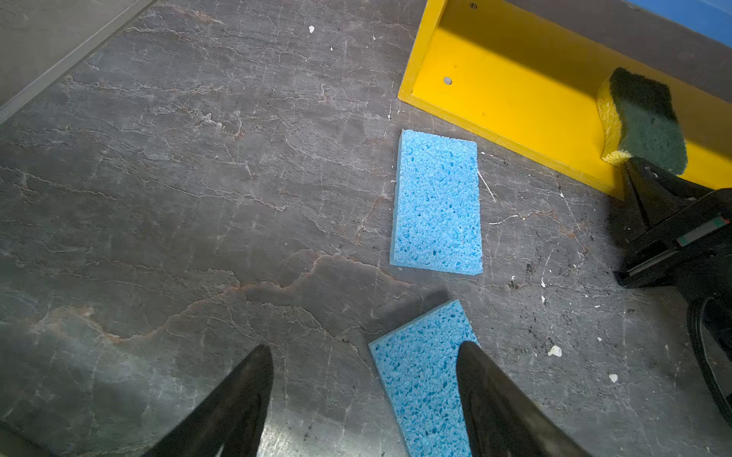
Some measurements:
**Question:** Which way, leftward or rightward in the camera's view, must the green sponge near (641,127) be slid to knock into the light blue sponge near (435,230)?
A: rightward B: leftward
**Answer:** B

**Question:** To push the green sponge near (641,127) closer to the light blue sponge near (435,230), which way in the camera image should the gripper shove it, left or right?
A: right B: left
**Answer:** B

